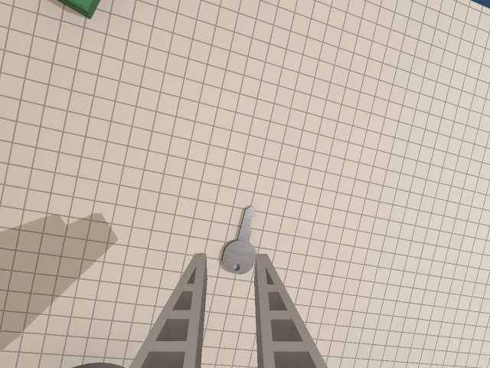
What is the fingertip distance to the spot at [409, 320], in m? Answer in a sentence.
Measured from the fingertips, the spot at [409, 320] is 0.187 m away.
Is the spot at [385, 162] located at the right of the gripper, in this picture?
yes
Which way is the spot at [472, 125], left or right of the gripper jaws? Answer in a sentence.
Relative to the gripper, the spot at [472, 125] is on the right.
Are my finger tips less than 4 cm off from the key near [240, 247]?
no
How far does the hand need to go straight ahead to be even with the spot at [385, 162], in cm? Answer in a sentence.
The fingertips would come level with the spot at [385, 162] after a forward move of 10.9 cm.
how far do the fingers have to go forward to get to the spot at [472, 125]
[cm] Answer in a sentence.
The approach depth from the fingertips to the spot at [472, 125] is about 13.7 cm.
